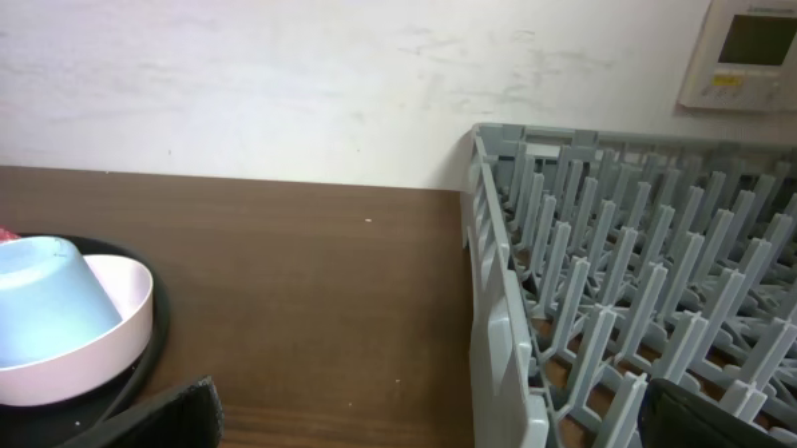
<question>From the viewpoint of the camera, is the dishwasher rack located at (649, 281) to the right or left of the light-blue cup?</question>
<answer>Right.</answer>
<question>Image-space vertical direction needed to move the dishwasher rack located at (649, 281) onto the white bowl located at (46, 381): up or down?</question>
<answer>Down.</answer>
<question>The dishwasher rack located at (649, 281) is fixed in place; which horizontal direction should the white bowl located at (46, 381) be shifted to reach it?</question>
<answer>Right.</answer>
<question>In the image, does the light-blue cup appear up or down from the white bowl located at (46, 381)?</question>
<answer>Up.</answer>
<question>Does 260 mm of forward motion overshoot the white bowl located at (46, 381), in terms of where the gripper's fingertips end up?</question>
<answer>Yes.</answer>
